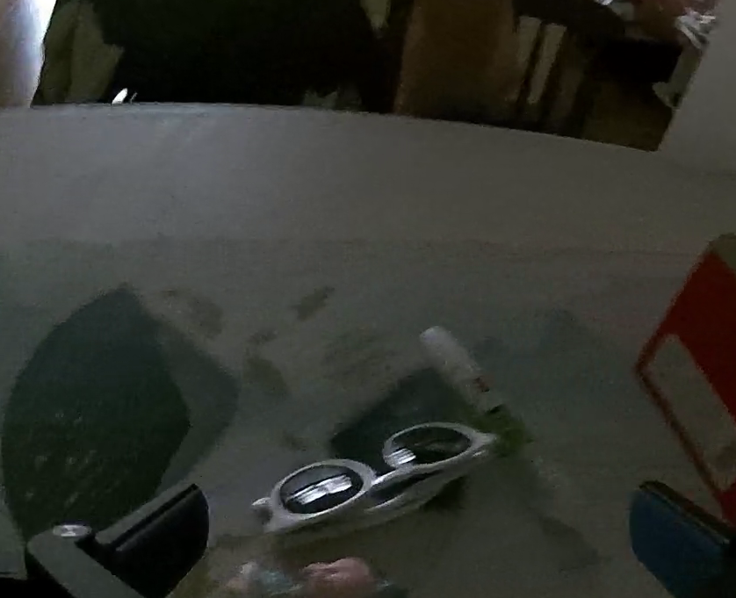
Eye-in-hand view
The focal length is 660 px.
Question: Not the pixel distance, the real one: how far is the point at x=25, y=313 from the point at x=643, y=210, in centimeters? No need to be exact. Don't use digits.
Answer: fifty centimetres

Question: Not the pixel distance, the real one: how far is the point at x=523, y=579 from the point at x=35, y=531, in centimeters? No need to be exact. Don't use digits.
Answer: twenty-three centimetres

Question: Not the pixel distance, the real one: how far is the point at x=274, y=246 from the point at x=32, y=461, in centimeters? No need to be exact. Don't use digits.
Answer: twenty-one centimetres

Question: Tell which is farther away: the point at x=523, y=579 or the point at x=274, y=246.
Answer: the point at x=274, y=246

